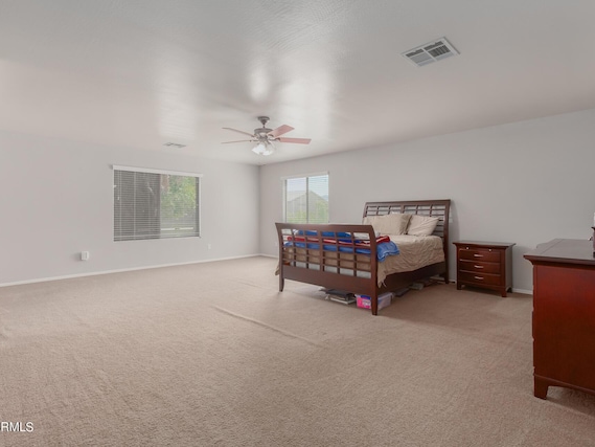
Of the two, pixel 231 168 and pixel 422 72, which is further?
pixel 231 168

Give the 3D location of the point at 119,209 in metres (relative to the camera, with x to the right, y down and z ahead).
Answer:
(-3.57, -0.27, 6.36)

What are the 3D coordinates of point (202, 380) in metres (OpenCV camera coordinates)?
(-0.67, 1.10, 2.22)

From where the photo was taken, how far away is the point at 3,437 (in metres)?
1.65

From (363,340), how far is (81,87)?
3865mm

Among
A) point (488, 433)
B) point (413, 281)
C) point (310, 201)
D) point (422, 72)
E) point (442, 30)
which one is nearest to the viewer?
point (488, 433)

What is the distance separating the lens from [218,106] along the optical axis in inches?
155

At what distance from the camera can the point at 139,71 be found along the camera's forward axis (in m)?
2.98

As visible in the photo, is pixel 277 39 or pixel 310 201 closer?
pixel 277 39

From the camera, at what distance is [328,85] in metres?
3.31

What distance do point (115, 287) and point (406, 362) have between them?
14.8ft

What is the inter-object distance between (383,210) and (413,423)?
4.74 m

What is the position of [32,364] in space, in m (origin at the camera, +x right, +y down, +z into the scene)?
(-2.05, 1.09, 2.44)

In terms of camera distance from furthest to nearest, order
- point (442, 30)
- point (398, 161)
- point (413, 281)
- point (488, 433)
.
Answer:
point (398, 161)
point (413, 281)
point (442, 30)
point (488, 433)

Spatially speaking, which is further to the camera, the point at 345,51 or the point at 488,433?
the point at 345,51

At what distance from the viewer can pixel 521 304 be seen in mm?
4091

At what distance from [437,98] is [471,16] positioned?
1636 millimetres

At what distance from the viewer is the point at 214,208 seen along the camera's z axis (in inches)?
310

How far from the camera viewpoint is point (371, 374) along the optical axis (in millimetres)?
2312

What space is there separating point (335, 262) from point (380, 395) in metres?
2.16

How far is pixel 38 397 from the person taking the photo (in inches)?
79.1

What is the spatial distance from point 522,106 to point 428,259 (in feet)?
7.56

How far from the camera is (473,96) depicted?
368cm
